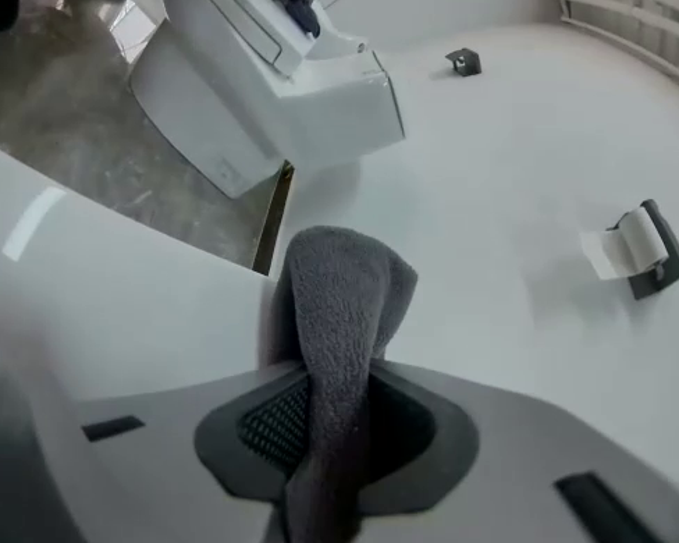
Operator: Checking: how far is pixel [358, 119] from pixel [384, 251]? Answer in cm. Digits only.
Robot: 43.0
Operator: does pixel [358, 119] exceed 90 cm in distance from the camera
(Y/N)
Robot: N
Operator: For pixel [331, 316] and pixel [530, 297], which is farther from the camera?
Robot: pixel [530, 297]
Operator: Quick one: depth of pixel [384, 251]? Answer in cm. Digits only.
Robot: 11.4
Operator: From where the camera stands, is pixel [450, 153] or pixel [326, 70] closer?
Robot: pixel [326, 70]
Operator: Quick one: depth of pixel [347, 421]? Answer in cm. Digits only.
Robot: 8.3
